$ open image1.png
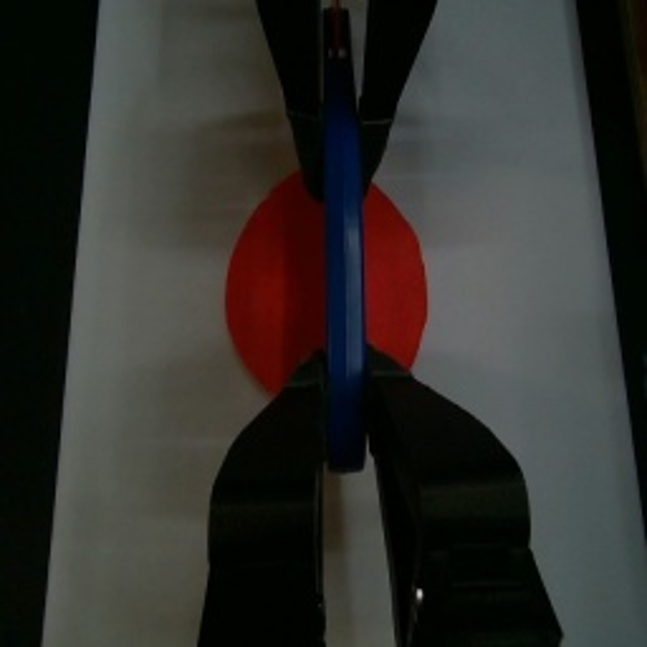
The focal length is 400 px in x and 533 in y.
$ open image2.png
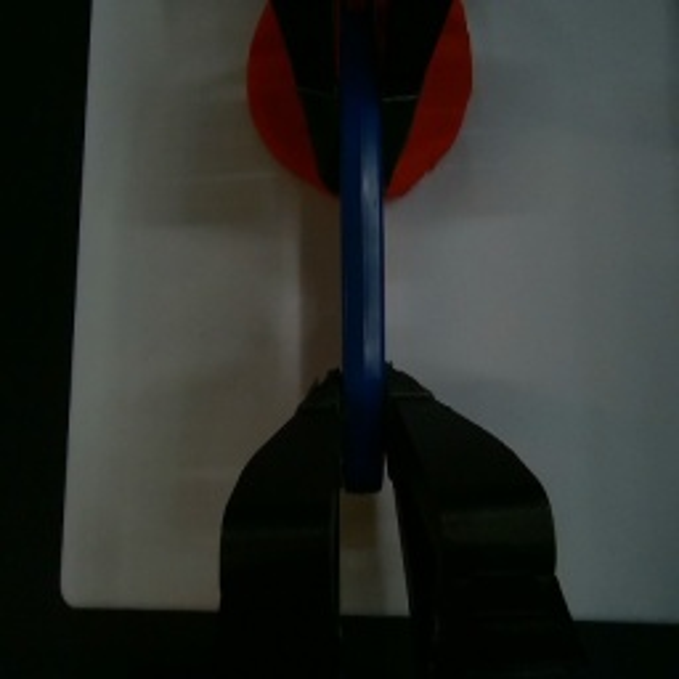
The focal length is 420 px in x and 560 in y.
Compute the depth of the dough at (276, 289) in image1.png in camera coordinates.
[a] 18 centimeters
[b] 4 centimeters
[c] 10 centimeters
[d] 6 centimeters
[a] 18 centimeters

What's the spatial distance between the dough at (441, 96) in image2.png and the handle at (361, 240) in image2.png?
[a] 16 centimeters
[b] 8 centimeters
[b] 8 centimeters

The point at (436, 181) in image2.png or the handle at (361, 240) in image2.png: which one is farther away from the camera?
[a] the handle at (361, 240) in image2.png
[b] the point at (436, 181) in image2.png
[b] the point at (436, 181) in image2.png

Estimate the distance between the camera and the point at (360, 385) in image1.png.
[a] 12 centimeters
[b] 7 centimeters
[a] 12 centimeters

